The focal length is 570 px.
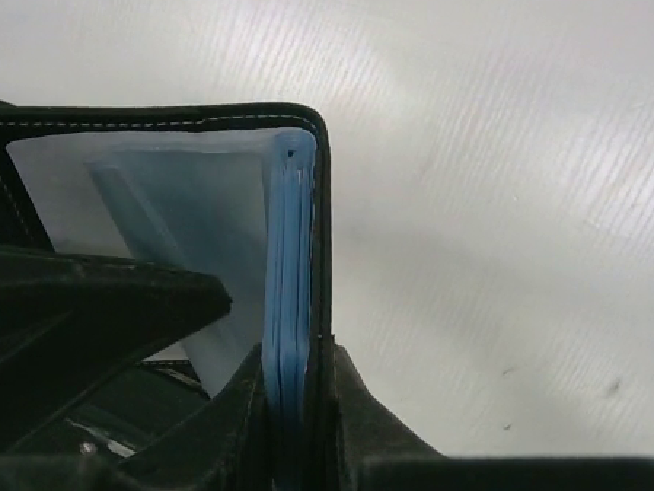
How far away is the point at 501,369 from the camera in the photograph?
1.135 ft

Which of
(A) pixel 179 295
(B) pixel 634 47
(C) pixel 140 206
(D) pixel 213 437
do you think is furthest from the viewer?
(B) pixel 634 47

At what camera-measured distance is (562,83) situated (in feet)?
1.068

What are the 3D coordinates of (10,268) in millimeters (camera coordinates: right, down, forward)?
(-62, 5, 112)

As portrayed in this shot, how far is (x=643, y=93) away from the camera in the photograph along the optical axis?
0.318 m

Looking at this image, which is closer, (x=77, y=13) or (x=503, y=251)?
(x=503, y=251)

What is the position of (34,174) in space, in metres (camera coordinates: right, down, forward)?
(-0.079, -0.019, 0.155)

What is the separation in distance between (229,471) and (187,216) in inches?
3.64

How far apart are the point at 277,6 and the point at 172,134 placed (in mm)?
241

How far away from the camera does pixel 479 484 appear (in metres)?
0.032

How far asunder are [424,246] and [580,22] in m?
0.150

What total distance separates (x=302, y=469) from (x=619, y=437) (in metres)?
0.301

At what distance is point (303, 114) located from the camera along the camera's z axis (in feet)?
0.439

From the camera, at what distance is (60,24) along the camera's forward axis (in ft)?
1.260

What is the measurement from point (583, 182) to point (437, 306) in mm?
109

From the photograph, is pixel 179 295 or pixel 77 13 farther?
pixel 77 13

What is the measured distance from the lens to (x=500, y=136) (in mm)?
335

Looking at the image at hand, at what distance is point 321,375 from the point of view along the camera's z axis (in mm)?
108

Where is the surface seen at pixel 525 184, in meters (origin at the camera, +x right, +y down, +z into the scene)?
(0.115, -0.035, 0.334)

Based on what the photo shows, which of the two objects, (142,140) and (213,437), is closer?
(213,437)

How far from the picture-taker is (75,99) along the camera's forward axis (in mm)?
387

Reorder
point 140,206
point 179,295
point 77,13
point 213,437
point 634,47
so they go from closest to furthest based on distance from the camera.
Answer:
point 213,437
point 179,295
point 140,206
point 634,47
point 77,13

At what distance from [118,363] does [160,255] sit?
0.038 metres
